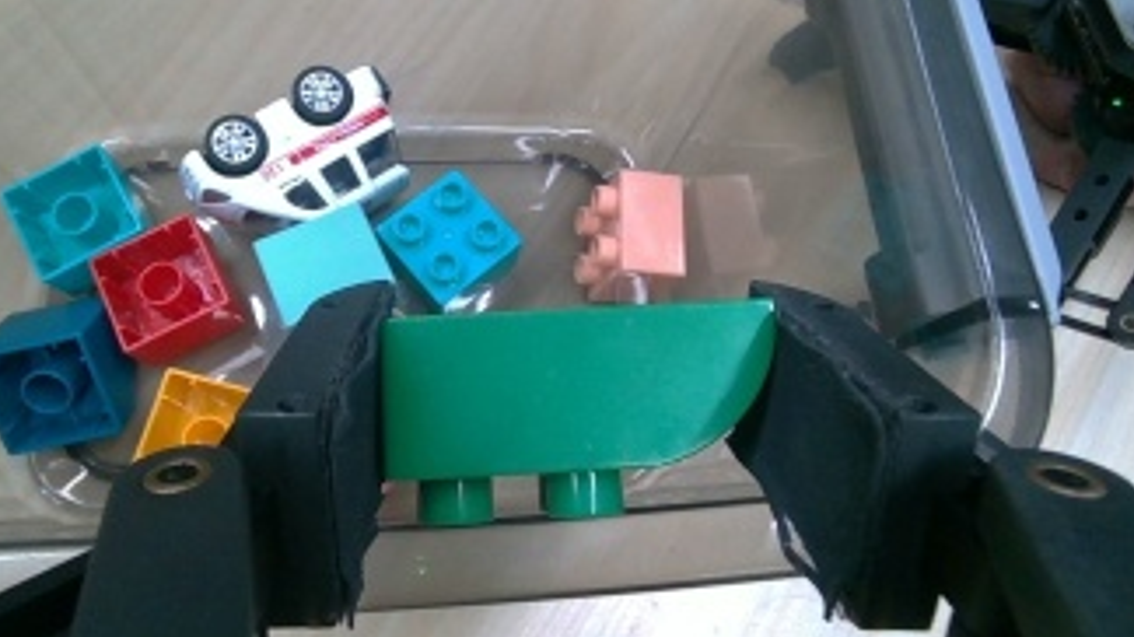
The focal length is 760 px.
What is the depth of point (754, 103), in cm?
27.8
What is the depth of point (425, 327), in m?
0.09
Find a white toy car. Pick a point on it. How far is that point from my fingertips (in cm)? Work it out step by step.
Where the fingertips would meet: at (568, 355), depth ≈ 11.4 cm
White toy car: at (288, 162), depth ≈ 21.1 cm
Forward = object depth - fingertip depth = 21.1 - 11.4 = 9.7 cm
Right of the fingertips ≈ -6.9 cm
Down from the fingertips ≈ -4.7 cm
Straight-line distance = √(forward² + right² + down²) = √(9.7² + (-6.9)² + (-4.7)²) = 12.8 cm
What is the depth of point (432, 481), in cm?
9.1
